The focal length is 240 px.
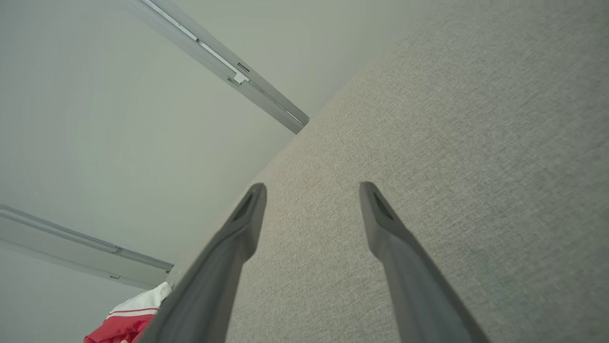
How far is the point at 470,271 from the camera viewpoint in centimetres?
13.1

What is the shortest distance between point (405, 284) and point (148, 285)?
1337 mm

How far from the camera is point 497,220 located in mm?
133

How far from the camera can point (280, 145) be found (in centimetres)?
78.9

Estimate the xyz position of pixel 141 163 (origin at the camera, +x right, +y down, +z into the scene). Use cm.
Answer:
(-55.1, -2.5, 78.3)

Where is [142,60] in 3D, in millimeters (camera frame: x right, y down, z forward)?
(-420, -286, 593)

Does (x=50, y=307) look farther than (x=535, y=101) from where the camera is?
Yes

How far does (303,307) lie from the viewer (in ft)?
0.67

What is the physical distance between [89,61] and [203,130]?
325mm

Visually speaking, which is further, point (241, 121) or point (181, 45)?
point (241, 121)

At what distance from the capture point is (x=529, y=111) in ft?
0.48

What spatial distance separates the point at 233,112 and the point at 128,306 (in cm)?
53.8

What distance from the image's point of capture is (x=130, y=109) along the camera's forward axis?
2.191ft

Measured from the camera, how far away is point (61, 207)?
2.808ft

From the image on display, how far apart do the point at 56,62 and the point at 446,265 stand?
0.91m

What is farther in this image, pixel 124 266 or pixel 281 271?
pixel 124 266

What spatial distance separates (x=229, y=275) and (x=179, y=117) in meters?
0.75

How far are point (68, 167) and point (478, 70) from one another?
110.1 cm

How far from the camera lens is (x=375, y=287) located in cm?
16.6

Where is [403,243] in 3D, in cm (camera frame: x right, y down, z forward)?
(3.1, 2.3, 7.4)

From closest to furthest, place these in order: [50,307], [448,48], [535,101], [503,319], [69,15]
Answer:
[503,319], [535,101], [448,48], [69,15], [50,307]

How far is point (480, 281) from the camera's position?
12.6 centimetres

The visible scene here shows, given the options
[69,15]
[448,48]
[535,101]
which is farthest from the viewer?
[69,15]
